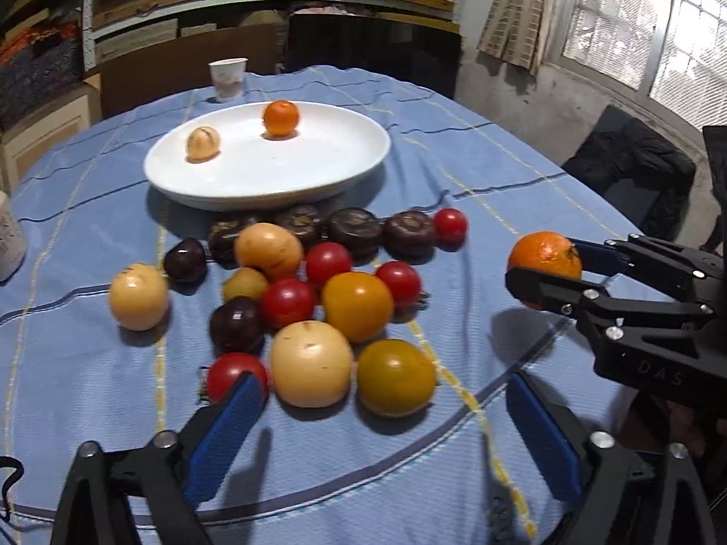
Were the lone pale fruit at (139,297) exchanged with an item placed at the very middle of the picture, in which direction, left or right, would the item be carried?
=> left
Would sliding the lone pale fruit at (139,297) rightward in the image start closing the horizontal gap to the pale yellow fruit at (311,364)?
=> yes
